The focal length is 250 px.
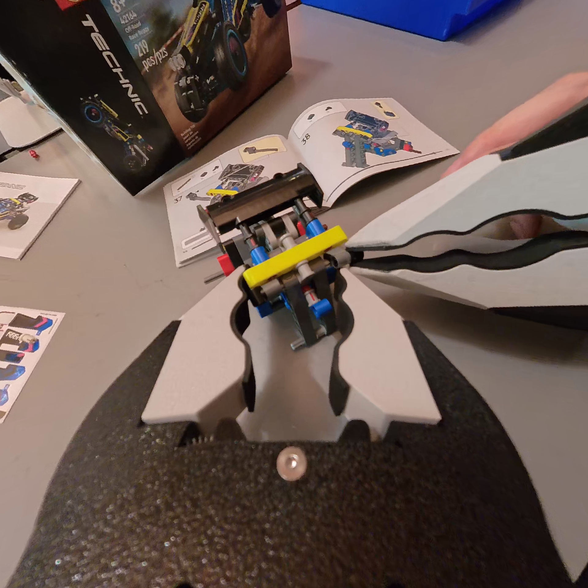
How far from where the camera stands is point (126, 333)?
0.183 metres

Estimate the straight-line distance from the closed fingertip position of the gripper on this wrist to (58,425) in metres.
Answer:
0.182

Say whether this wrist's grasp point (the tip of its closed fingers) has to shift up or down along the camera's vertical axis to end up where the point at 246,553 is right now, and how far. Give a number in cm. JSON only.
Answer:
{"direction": "down", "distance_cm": 5.6}

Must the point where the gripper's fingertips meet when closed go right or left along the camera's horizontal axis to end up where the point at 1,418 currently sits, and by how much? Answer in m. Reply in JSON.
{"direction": "left", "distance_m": 0.197}

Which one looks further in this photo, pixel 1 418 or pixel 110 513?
pixel 1 418

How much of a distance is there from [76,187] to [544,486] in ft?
1.435

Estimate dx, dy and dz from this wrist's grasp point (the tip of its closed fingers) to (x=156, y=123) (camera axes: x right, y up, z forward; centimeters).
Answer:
(-12.3, 13.9, 6.9)

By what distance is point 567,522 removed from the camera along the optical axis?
11.2 centimetres

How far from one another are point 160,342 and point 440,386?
88 millimetres

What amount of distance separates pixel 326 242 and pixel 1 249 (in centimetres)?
31.6

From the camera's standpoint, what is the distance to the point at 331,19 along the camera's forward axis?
0.365m

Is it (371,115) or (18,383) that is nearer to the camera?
(18,383)

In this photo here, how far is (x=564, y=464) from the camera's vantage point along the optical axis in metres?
0.120

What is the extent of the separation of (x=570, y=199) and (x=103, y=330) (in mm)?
266

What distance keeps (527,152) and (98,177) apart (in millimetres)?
355

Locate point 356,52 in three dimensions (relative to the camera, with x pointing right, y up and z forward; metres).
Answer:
(0.080, 0.308, 0.314)

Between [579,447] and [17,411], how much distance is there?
332mm

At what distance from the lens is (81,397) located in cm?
16.6

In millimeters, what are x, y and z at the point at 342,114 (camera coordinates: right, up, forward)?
(45, 166, 227)

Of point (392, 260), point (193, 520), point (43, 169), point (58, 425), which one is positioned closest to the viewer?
point (193, 520)

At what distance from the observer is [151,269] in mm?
206

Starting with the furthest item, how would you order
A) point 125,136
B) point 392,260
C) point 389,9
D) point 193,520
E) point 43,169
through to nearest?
point 389,9 → point 43,169 → point 125,136 → point 392,260 → point 193,520

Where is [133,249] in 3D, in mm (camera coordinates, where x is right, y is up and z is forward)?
(-142, 39, 218)

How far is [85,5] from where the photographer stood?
0.515ft

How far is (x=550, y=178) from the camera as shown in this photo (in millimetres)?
84

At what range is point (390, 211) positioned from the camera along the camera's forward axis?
11.2 centimetres

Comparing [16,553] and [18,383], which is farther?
[18,383]
